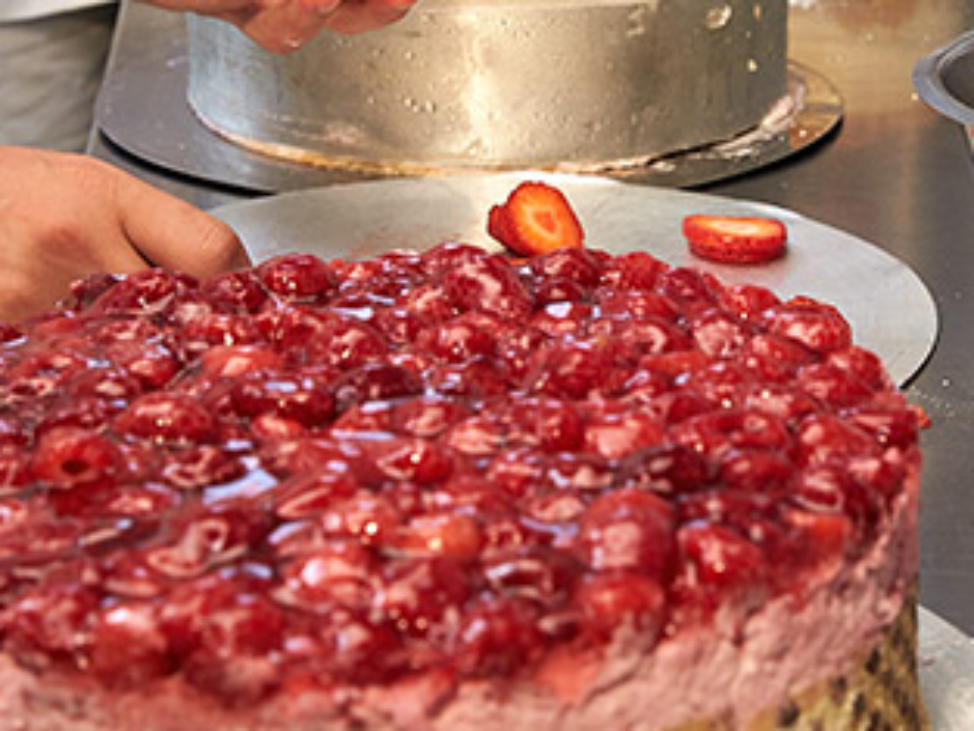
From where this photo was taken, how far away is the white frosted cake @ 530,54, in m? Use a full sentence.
The estimated depth of the white frosted cake @ 530,54 from the camera is 1.560 meters.
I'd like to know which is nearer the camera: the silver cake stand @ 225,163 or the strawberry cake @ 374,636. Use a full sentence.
Of the silver cake stand @ 225,163 and the strawberry cake @ 374,636, nearest the camera position is the strawberry cake.
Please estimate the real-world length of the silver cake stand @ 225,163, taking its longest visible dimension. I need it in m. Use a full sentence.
The actual length of the silver cake stand @ 225,163 is close to 0.305 meters.
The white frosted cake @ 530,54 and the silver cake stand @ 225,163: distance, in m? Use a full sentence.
The silver cake stand @ 225,163 lies at a distance from the white frosted cake @ 530,54 of about 0.135 meters.
